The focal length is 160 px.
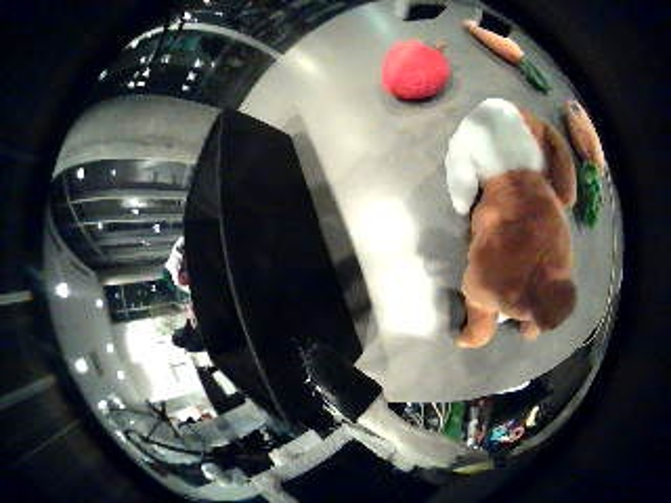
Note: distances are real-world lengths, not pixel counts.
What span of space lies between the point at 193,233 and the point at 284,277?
429 millimetres

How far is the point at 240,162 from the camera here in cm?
14.0

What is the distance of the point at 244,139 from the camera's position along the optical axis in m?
0.155

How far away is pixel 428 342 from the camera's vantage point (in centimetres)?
14.6

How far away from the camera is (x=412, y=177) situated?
0.499 ft

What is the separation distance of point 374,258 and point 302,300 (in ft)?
0.311

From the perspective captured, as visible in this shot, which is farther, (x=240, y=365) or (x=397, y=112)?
(x=240, y=365)

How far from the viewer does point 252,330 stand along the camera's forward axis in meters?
0.099

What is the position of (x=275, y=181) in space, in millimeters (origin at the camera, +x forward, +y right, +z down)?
(179, -71, -83)

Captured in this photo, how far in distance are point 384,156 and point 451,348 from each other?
238 mm

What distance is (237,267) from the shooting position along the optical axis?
0.108 metres

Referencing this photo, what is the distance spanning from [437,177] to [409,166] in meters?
0.032

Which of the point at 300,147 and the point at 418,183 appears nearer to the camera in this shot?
the point at 418,183

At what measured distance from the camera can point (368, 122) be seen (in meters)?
0.175

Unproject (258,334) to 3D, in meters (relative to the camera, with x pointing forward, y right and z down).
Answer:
(0.101, -0.055, 0.064)

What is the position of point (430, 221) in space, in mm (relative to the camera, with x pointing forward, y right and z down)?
(145, 101, -28)

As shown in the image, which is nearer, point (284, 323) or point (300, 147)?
point (284, 323)

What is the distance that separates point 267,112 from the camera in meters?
0.317

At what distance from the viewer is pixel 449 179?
8.6 centimetres

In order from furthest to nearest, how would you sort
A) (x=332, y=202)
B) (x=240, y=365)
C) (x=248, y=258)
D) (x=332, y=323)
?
(x=240, y=365)
(x=332, y=202)
(x=332, y=323)
(x=248, y=258)

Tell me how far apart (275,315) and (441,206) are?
0.186 m

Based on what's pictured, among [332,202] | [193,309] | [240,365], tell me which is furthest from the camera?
[193,309]

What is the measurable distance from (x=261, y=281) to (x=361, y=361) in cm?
18.8
